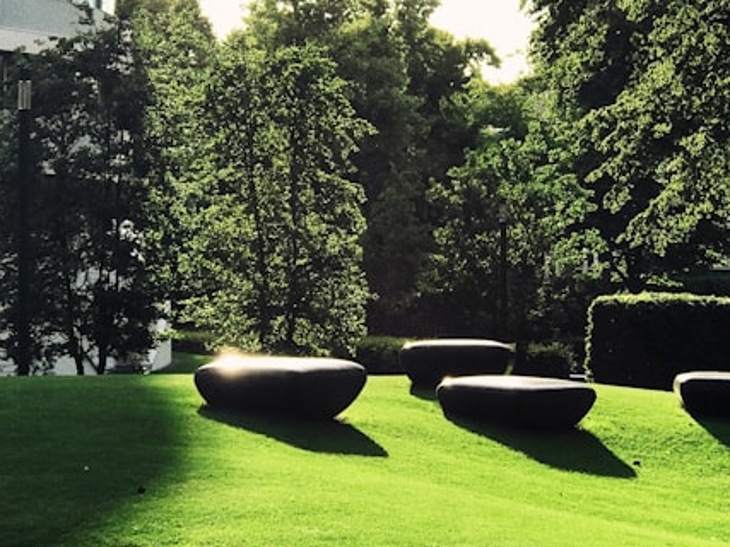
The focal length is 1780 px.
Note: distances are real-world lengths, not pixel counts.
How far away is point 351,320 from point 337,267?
130 centimetres

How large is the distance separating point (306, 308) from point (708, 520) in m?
24.2

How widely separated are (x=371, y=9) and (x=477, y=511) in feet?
201

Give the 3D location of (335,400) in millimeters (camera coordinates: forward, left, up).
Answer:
(19106, 309, -1364)

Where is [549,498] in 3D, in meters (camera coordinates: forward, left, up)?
(17.02, -1.77, -2.15)

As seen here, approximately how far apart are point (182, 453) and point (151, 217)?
20.8 m

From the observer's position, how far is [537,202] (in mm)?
51961

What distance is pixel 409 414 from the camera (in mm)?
21080

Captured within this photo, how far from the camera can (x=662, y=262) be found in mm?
54859

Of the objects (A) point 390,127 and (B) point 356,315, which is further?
(A) point 390,127

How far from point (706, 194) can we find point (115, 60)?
13363 mm

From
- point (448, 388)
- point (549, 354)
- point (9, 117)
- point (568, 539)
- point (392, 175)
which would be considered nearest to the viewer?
point (568, 539)

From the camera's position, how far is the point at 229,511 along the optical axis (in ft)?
42.0

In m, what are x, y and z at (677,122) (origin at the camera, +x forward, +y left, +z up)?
(38.20, -6.78, 3.28)

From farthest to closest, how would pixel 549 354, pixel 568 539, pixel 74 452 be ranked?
pixel 549 354 > pixel 74 452 > pixel 568 539

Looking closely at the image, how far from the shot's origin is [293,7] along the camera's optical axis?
2787 inches

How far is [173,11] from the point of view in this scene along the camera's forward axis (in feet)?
263

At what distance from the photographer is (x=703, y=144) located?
1487 inches

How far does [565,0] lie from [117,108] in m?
10.1

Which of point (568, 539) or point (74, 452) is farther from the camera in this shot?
point (74, 452)

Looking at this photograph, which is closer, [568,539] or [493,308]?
[568,539]

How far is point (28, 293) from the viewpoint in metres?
34.6

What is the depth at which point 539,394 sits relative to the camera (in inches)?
820
